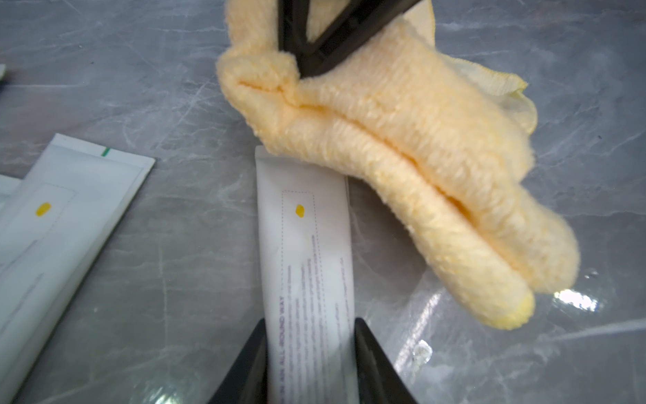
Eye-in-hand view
What's the camera's distance to the white plastic toothpaste tube @ x=303, y=247 (mm)? No need to be exact.
Answer: The white plastic toothpaste tube @ x=303, y=247 sits about 101 millimeters away.
Let me check the distance from the spot at pixel x=110, y=306 to the white plastic toothpaste tube @ x=303, y=247. In mm, please. No need to be exact.
Answer: 84 millimeters or so.
At what distance from the camera does the spot at pixel x=494, y=30 appear (mm)? No need to be exact.
Answer: Depth: 188 millimeters.
How far off is the spot at pixel x=110, y=306 from whoever took this picture (mm)? No need to be exact.
Answer: Estimated at 93 millimeters.
If I'm looking through this camera, how far away is the spot at pixel x=232, y=29 (mm)? No need to be exact.
Answer: Depth: 84 millimeters.
dist the spot at pixel x=263, y=19 to the spot at pixel x=232, y=29 (mm)? No need to be exact.
Answer: roughly 14 millimeters
Is the camera more than 68 millimeters away from the spot at pixel x=234, y=187?
Answer: yes
Next, the distance between the spot at pixel x=481, y=167 and the spot at pixel x=494, y=30. In mm, please. No need to be exact.
Answer: My estimate is 190 millimeters.
